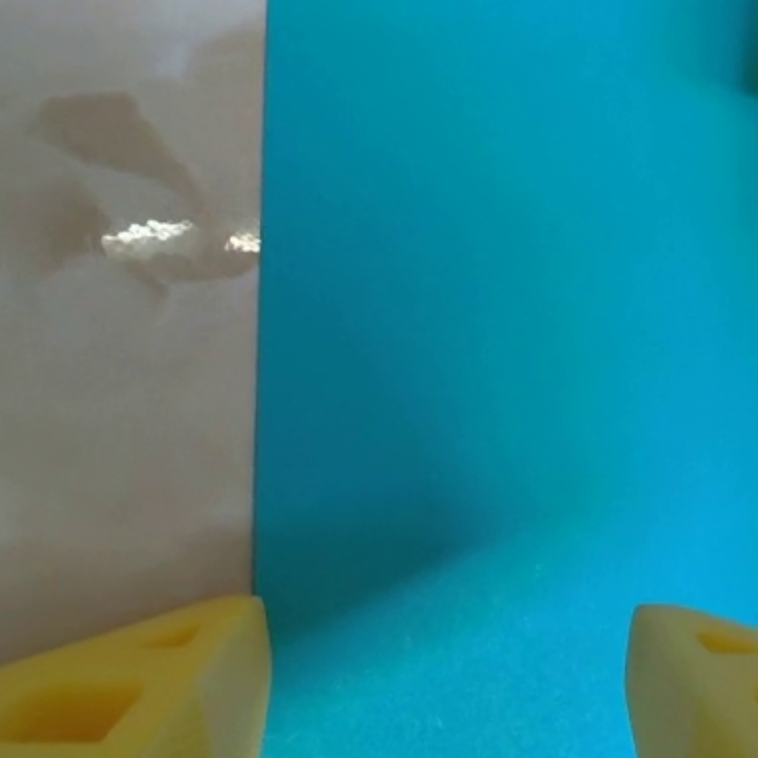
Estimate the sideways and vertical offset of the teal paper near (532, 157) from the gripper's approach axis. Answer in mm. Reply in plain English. Aligning the claw with the teal paper near (532, 157) in the gripper frame takes 11 mm right and 50 mm up.
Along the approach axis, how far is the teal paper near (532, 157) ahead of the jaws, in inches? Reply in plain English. For the fingertips to be even with the teal paper near (532, 157), the arm must advance 1.5 in.
